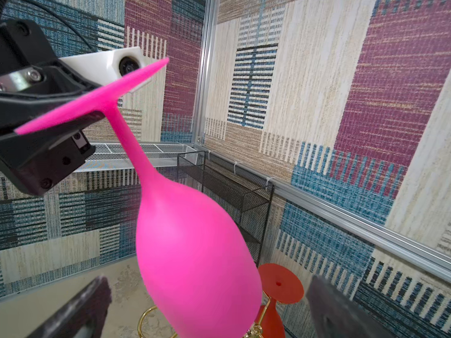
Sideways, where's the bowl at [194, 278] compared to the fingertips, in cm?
0.7 centimeters to the left, more or less.
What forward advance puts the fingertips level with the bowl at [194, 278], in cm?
Around 1.8 centimeters forward.
